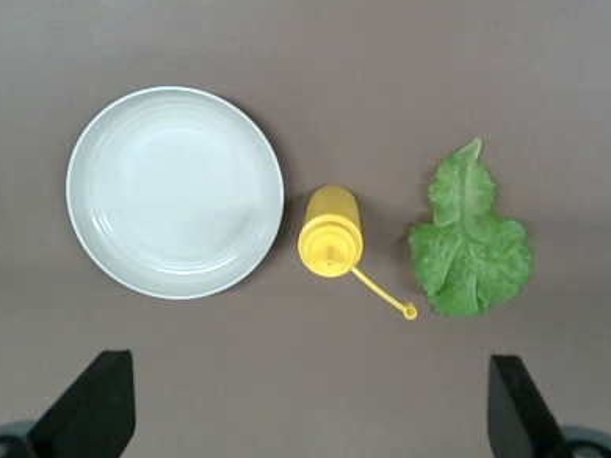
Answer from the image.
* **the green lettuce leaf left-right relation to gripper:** Right.
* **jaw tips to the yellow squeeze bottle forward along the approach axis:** 26.9cm.
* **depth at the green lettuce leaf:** 58.2cm.
